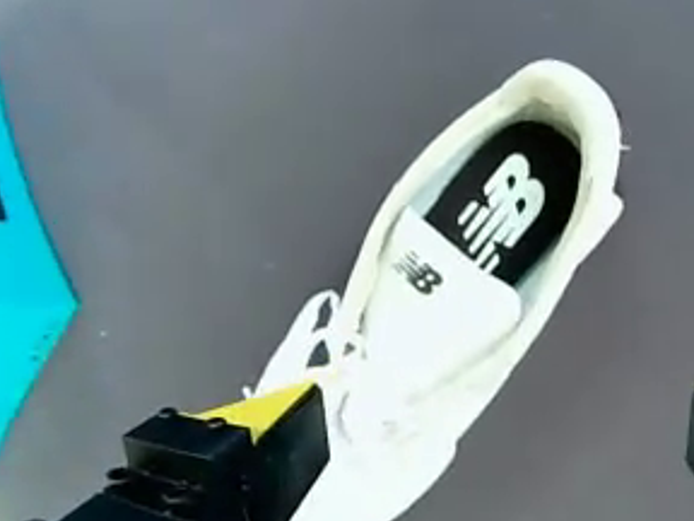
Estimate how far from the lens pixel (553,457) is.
10.2 in
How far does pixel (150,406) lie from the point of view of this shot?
13.3 in
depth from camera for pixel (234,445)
3.0 in
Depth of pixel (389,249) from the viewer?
7.6 in
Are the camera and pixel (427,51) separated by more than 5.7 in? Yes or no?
yes
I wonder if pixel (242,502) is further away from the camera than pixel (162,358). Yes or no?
no
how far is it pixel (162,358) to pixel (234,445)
11.2 in
